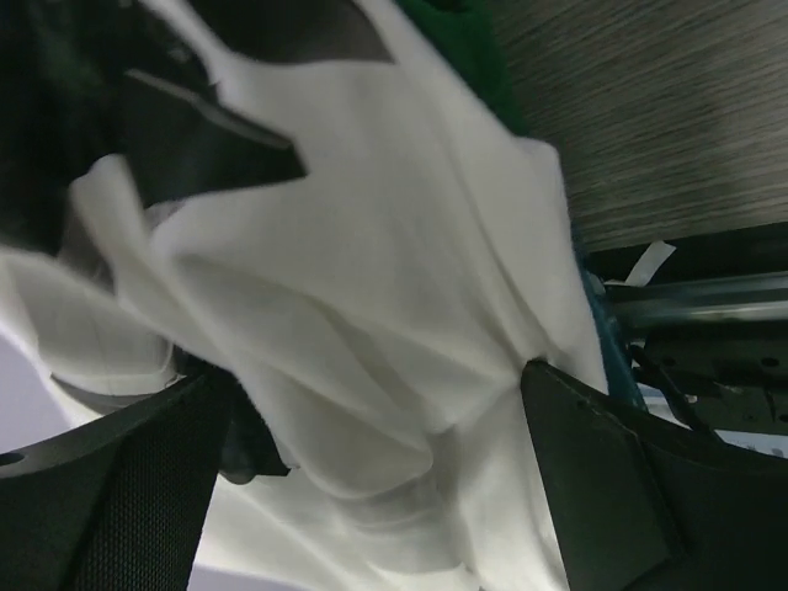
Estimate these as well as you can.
Tell the distance of the fingers tips to the white fabric at (378, 294).
=> 0.039 metres
